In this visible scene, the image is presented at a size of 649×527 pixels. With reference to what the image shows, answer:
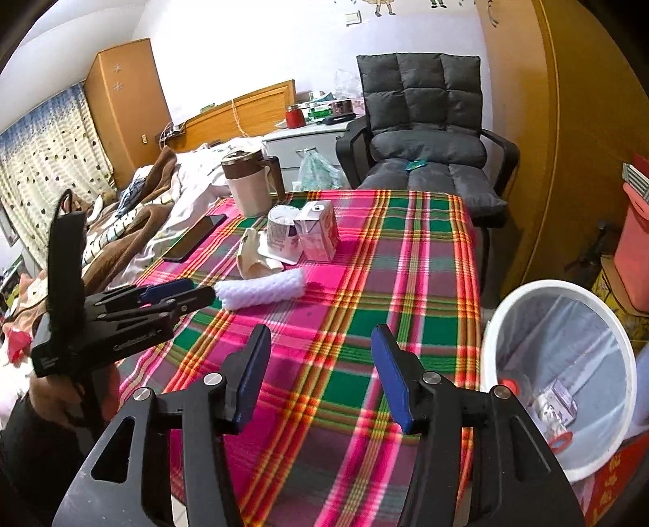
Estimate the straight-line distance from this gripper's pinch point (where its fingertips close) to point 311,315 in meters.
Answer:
0.147

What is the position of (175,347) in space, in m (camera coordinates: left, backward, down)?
(0.183, -0.272, 0.101)

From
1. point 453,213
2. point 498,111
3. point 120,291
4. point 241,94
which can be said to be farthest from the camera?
point 241,94

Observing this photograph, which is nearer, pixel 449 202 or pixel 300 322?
pixel 300 322

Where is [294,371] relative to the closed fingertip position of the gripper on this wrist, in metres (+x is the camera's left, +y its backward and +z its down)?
(0.024, -0.095, 0.062)

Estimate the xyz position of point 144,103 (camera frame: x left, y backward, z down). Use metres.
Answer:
(1.560, -1.462, -1.494)

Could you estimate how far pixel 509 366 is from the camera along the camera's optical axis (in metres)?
0.273

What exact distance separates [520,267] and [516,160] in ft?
0.983

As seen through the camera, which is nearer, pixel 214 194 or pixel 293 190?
pixel 214 194

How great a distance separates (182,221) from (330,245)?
0.676 meters

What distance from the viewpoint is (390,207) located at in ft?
1.374

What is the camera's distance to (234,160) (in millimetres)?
420

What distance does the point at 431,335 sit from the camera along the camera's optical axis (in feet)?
0.724

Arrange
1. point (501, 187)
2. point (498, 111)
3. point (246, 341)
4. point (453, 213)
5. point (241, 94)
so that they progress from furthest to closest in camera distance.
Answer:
point (241, 94)
point (498, 111)
point (501, 187)
point (453, 213)
point (246, 341)

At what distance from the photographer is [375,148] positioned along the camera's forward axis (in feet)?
2.562

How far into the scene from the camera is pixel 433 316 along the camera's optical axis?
0.236m

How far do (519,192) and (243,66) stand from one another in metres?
1.663

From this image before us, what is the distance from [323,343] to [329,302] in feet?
0.186

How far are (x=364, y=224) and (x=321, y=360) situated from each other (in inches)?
9.46

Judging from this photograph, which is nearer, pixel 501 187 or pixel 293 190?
pixel 501 187

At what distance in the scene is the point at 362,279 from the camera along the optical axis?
302mm

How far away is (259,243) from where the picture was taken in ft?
1.217

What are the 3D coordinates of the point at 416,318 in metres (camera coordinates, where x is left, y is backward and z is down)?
(-0.102, -0.240, 0.051)

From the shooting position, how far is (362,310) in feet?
0.869

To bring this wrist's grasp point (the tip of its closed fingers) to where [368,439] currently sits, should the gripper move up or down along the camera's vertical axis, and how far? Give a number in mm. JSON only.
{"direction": "down", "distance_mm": 98}

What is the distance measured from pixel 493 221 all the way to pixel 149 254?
1.023 metres

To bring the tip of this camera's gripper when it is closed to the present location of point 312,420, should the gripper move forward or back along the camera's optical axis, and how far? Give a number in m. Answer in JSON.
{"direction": "forward", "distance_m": 0.054}
